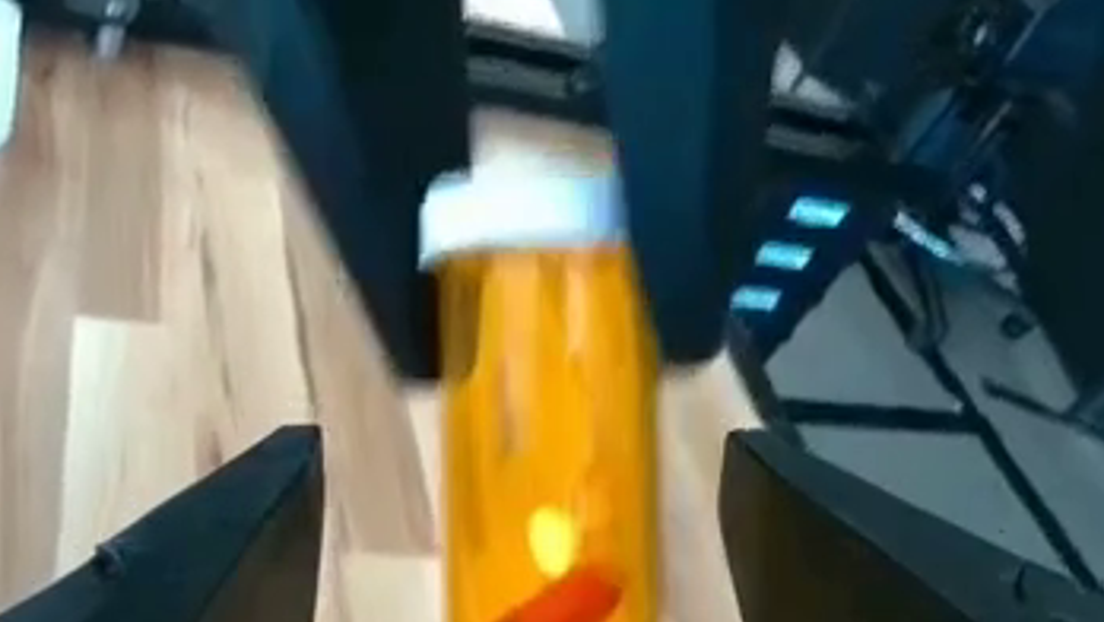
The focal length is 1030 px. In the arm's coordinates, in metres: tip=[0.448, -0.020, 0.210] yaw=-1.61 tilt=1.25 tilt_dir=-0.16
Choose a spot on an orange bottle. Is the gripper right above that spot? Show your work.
Orange bottle: at (550, 360)
Spot straight below the gripper: (542, 479)
Error right in the picture ≈ -0.007 m
Error up in the picture ≈ -0.002 m
Picture right, in the arm's axes = (cos(yaw), sin(yaw)) = (cos(-1.61), sin(-1.61)) = (-0.039, -0.999)
Picture up, in the arm's axes = (-sin(yaw), cos(yaw)) = (0.999, -0.039)
Move = error right * picture right + error up * picture up = -0.007 * (-0.039, -0.999) + (-0.002) * (0.999, -0.039) = (-0.002, 0.007) m
Goal = tip + move = (0.448, -0.020) + (-0.002, 0.007) = (0.446, -0.013) m
Length of the move = sqrt((-0.002)^2 + 0.007^2) = 0.007 m
Lined up (within 0.02 m)? 0.007 < 0.02, so yes
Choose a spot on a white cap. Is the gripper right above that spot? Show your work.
White cap: at (509, 207)
Spot straight below the gripper: (542, 479)
Error right in the picture ≈ -0.013 m
Error up in the picture ≈ 0.008 m
Picture right, in the arm's axes = (cos(yaw), sin(yaw)) = (cos(-1.61), sin(-1.61)) = (-0.039, -0.999)
Picture up, in the arm's axes = (-sin(yaw), cos(yaw)) = (0.999, -0.039)
Move = error right * picture right + error up * picture up = -0.013 * (-0.039, -0.999) + 0.008 * (0.999, -0.039) = (0.008, 0.013) m
Goal = tip + move = (0.448, -0.020) + (0.008, 0.013) = (0.456, -0.007) m
Length of the move = sqrt(0.008^2 + 0.013^2) = 0.015 m
Lined up (within 0.02 m)? 0.015 < 0.02, so yes
